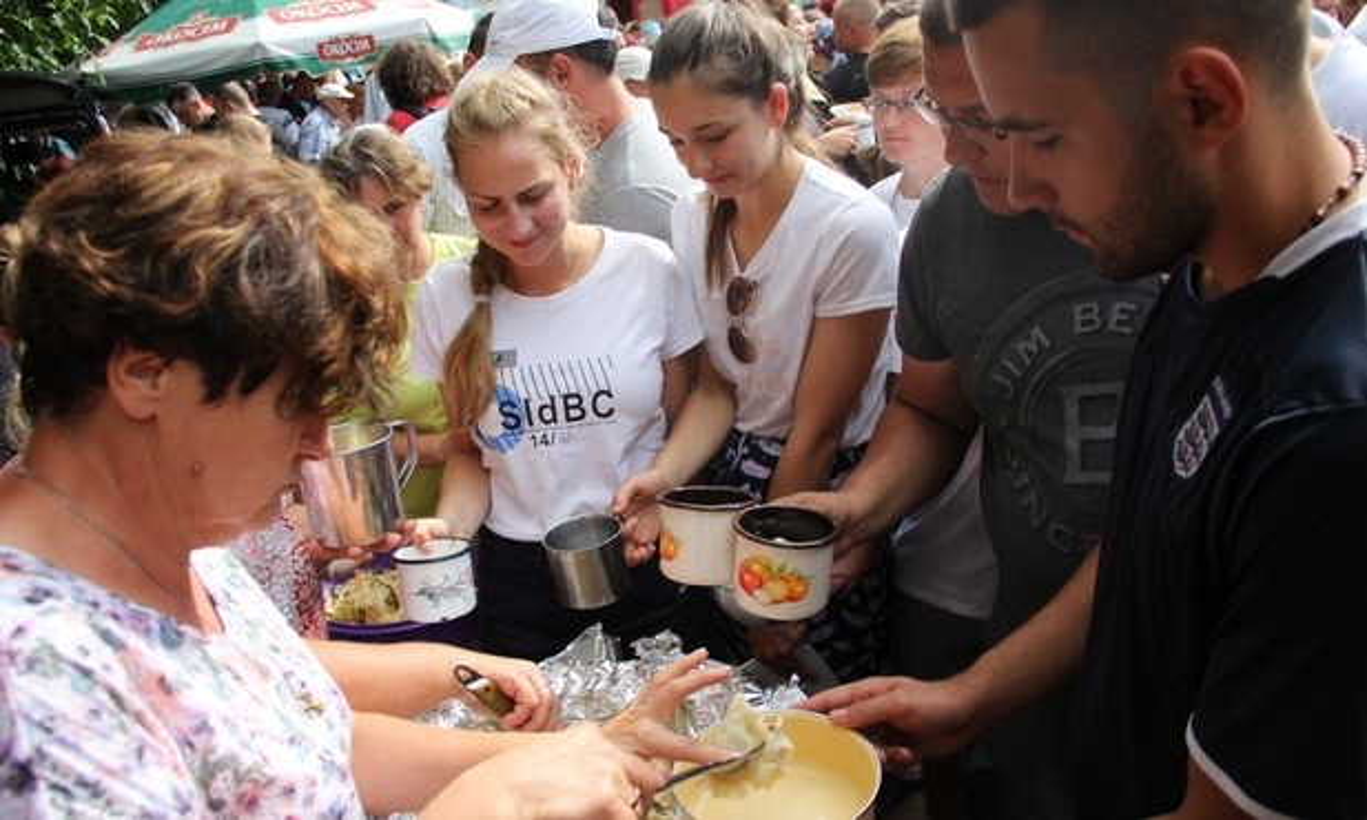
camera-nearest of the metal mug at x=357, y=484 and the enamel mug with fruit design at x=783, y=561: The enamel mug with fruit design.
the food in bowl at x=745, y=739 observed depth: 125 cm.
the plate of food at x=384, y=612 distance from viewpoint: 170 cm.
d(the metal mug at x=357, y=484, the necklace at x=105, y=535): 64 cm.
